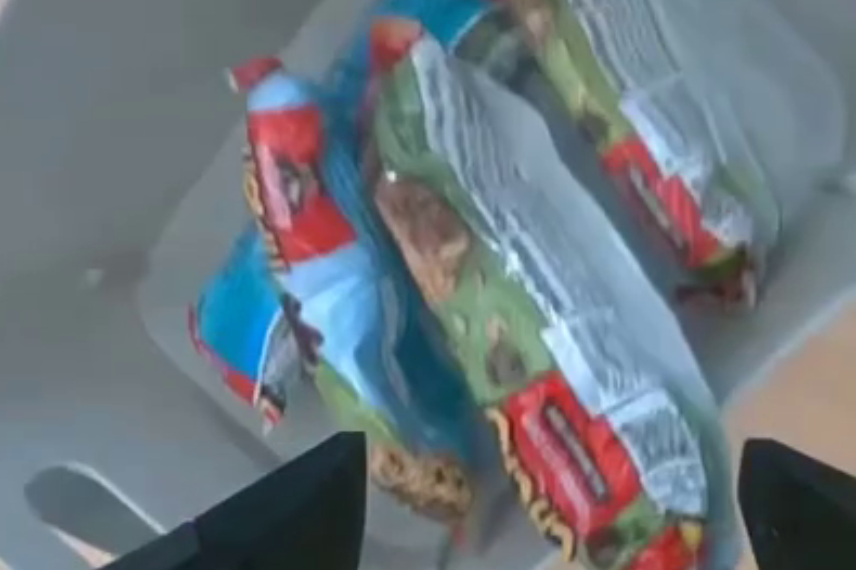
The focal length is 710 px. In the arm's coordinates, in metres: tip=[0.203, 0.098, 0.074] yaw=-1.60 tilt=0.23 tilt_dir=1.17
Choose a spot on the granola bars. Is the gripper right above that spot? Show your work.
Granola bars: at (536, 376)
Where the gripper would land: (567, 442)
Gap right in the picture ≈ -0.006 m
Gap up in the picture ≈ 0.010 m
Picture right, in the arm's axes = (cos(yaw), sin(yaw)) = (cos(-1.60), sin(-1.60)) = (-0.029, -1.000)
Picture up, in the arm's axes = (-sin(yaw), cos(yaw)) = (1.000, -0.029)
Move = gap right × picture right + gap up × picture up = -0.006 × (-0.029, -1.000) + 0.010 × (1.000, -0.029) = (0.010, 0.006) m
New position = tip + move = (0.203, 0.098) + (0.010, 0.006) = (0.213, 0.104) m
Distance to move = √(0.010² + 0.006²) = 0.012 m
Lined up (within 0.02 m)? 0.012 < 0.02, so yes
